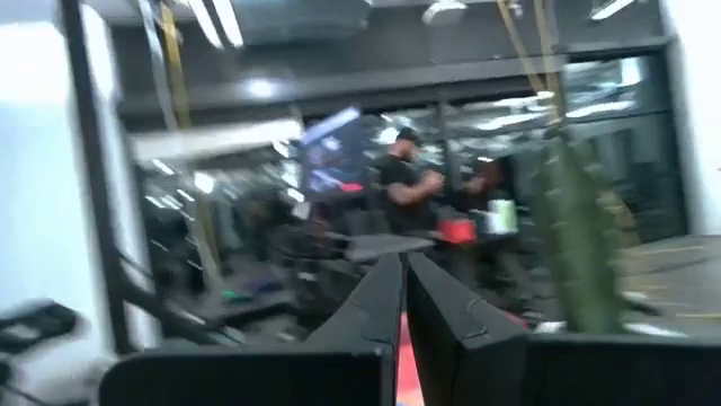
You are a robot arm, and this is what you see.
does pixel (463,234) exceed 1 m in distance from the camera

Yes

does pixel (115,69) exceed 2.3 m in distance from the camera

Yes

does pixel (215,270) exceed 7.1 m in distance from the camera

No

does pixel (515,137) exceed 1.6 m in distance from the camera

Yes

